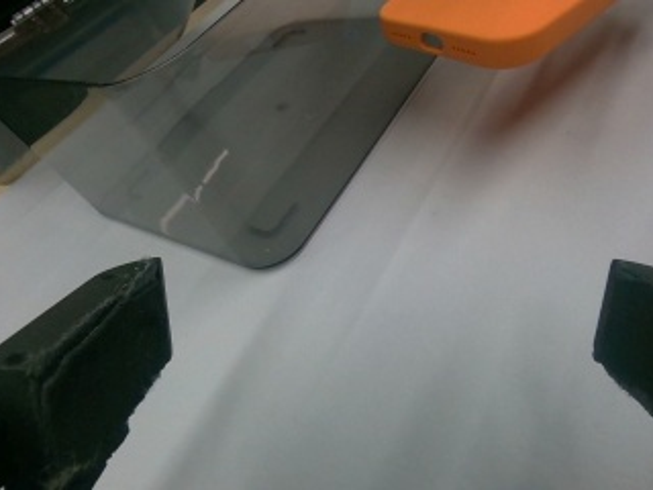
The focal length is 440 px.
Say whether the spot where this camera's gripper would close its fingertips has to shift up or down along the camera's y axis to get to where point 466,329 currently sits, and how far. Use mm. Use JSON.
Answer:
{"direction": "down", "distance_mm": 23}

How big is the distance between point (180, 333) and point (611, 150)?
0.201 meters

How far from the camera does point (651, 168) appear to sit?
0.170 m

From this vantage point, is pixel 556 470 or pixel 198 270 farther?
pixel 198 270

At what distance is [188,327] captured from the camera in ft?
0.643

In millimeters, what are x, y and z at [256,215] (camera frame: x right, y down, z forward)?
(-29, -12, 186)

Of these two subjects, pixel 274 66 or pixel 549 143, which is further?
pixel 549 143

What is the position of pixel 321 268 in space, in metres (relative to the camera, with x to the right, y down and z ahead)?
(-0.002, 0.010, 0.193)

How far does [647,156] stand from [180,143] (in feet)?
0.598

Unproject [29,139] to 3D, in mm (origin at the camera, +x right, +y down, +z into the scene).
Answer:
(-147, -52, 222)

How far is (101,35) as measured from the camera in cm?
27.1

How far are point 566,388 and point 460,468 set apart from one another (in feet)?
0.132

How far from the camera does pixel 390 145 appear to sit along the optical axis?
0.753 ft

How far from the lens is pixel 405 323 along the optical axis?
6.42 inches

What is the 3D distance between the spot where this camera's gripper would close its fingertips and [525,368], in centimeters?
6.5

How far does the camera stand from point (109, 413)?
6.8 centimetres

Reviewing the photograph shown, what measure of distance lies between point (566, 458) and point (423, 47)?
0.148 meters

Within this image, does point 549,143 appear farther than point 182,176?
Yes

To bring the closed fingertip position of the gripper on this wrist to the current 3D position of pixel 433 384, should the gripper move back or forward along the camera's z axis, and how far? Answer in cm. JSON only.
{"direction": "forward", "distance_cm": 3.3}

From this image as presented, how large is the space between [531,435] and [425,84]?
0.197 metres

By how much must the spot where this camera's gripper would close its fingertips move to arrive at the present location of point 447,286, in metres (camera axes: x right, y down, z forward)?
(0.032, 0.009, 0.055)

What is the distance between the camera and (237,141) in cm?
16.8

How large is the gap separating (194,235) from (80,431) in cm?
15.3

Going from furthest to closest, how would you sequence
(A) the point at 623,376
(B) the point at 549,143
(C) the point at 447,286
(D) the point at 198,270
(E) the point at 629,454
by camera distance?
(D) the point at 198,270, (B) the point at 549,143, (C) the point at 447,286, (E) the point at 629,454, (A) the point at 623,376

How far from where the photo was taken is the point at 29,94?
173mm

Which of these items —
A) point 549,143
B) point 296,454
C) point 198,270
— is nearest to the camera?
point 296,454

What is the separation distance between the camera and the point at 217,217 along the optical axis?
0.179m
